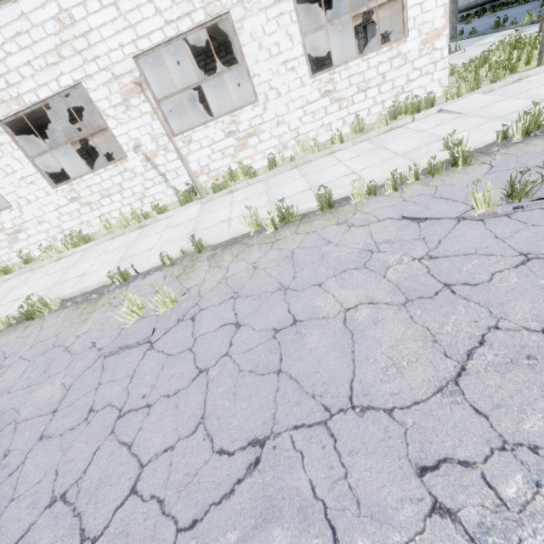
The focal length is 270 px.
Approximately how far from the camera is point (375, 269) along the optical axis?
3.35 m

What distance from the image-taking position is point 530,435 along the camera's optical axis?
168 centimetres

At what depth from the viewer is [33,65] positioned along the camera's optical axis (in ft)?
24.0

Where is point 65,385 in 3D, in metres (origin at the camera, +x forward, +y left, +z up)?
(3.64, 2.77, -1.52)

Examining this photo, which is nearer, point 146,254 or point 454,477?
point 454,477

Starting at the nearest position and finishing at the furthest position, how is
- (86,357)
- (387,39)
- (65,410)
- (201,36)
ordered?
(65,410) < (86,357) < (387,39) < (201,36)

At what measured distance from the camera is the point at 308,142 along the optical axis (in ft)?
29.3

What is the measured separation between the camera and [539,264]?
103 inches

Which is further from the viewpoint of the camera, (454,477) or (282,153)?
(282,153)

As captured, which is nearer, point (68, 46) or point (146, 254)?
point (146, 254)

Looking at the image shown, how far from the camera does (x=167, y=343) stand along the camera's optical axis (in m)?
3.59

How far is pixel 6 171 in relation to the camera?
8.66 meters

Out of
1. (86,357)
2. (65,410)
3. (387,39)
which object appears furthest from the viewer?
(387,39)

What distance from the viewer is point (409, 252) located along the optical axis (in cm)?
336

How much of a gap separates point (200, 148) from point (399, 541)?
31.5 ft

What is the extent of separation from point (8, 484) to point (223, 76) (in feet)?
59.5

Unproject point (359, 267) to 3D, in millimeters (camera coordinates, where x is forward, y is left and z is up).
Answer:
(3475, -1113, 60)

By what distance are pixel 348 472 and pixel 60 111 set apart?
60.7 ft

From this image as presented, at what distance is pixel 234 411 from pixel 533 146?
5840mm

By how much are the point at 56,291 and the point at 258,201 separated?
539 centimetres

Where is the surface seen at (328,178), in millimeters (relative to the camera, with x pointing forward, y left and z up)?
(6297, -1309, 2174)

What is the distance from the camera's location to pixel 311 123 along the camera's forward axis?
8.65 m

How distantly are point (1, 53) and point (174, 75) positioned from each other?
31.6 feet
